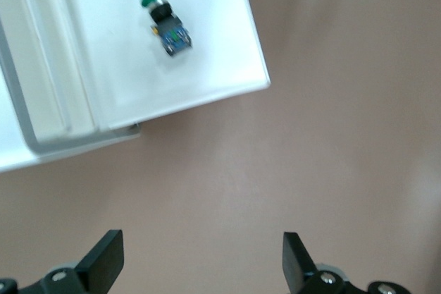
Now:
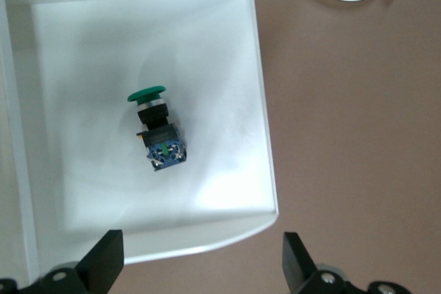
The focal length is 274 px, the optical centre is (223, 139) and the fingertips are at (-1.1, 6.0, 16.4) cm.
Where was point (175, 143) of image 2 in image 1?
[181, 29]
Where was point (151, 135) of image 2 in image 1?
[161, 24]
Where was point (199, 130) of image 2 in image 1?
[198, 27]
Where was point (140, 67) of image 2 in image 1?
out of view
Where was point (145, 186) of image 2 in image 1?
[164, 72]
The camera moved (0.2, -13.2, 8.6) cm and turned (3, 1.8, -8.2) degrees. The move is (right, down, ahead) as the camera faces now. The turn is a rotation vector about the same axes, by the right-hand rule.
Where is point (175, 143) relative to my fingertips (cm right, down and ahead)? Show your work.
Match in image 1: (181, 29)
Lens distortion: small
Without the rotation = (181, 29) rotated by (-3, -1.8, 8.2) degrees = (188, 39)
Shift in y = 39 - 143 = -104 px
Pixels from centre = 39 - 139 = -100 px
Depth = (focal length * move down - pixels from centre * move ahead) / shift = (274 * (-13.2) - (-100) * 8.6) / (-104) = (-3616.8 - (-860)) / (-104) = -2756.8 / (-104) = 26.5 cm
Right of the camera = (x - centre x) * depth / focal length = (175 - 223) * 26.5 / 274 = -4.6 cm
Down from the camera = (y - centre y) * depth / focal length = (143 - 139) * 26.5 / 274 = 0.4 cm
From the fingertips = (right, down, depth) - fingertips = (-4.6, 0.4, 26.5) - (-1.1, 6.0, 16.4) = (-3.5, -5.6, 10.1) cm
Would the fingertips close on that exact spot? no
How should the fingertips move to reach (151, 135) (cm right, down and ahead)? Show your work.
Match in image 1: (161, 24)
Lens distortion: small
Without the rotation = (161, 24) rotated by (-3, -1.8, 8.2) degrees = (169, 32)
Shift in y = 32 - 135 = -103 px
Pixels from centre = 32 - 139 = -107 px
Depth = (focal length * move down - pixels from centre * move ahead) / shift = (274 * (-13.2) - (-107) * 8.6) / (-103) = (-3616.8 - (-920.2)) / (-103) = -2696.6 / (-103) = 26.2 cm
Right of the camera = (x - centre x) * depth / focal length = (151 - 223) * 26.2 / 274 = -6.9 cm
Down from the camera = (y - centre y) * depth / focal length = (135 - 139) * 26.2 / 274 = -0.4 cm
From the fingertips = (right, down, depth) - fingertips = (-6.9, -0.4, 26.2) - (-1.1, 6.0, 16.4) = (-5.8, -6.4, 9.8) cm
Would the fingertips close on that exact spot? no
